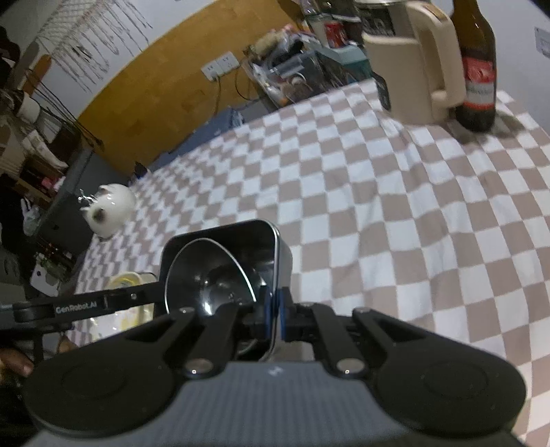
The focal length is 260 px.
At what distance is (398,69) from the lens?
269mm

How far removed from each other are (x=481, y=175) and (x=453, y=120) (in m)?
0.121

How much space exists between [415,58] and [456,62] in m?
0.066

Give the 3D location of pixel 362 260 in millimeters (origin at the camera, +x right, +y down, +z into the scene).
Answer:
(97, 28, 274)

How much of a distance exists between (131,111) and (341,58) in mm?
1068

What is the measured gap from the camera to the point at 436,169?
281 mm

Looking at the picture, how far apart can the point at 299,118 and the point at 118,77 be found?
1081 mm

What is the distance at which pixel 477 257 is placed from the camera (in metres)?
0.207

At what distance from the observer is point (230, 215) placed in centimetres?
42.3

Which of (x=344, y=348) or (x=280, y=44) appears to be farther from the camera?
(x=280, y=44)

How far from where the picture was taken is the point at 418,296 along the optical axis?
223mm

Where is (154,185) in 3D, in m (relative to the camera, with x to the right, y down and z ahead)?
(-0.344, -0.142, 0.656)

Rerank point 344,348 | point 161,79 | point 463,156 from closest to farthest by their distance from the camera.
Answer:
point 344,348 < point 463,156 < point 161,79

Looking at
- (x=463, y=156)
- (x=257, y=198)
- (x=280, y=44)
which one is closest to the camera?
(x=463, y=156)

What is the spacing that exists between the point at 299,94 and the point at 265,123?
1.400ft

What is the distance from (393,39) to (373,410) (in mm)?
372

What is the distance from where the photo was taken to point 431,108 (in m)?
0.291

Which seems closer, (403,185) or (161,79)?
(403,185)

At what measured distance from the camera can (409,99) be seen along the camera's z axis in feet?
0.984

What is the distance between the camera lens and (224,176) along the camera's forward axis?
19.39 inches

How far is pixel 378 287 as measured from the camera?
249 mm

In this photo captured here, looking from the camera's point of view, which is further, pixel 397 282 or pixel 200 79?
pixel 200 79

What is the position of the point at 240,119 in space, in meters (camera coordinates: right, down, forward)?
(-0.152, -0.507, 1.022)
